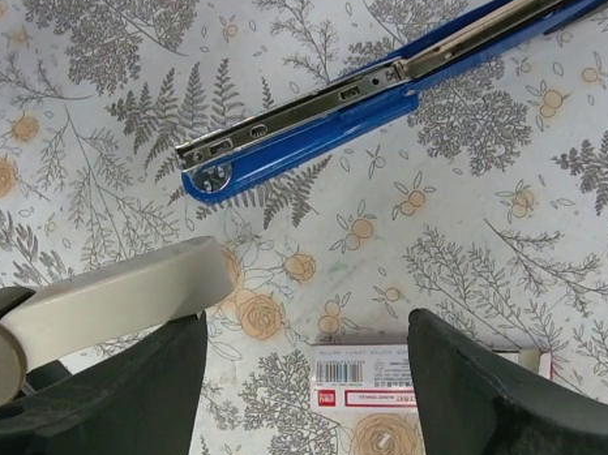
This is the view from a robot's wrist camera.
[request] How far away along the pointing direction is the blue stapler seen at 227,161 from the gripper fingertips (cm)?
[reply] 15 cm
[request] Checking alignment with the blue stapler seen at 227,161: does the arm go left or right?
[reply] Left
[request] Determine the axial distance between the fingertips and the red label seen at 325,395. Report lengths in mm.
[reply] 43 mm
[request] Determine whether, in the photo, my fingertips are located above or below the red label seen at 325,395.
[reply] Above
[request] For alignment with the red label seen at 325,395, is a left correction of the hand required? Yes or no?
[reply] No
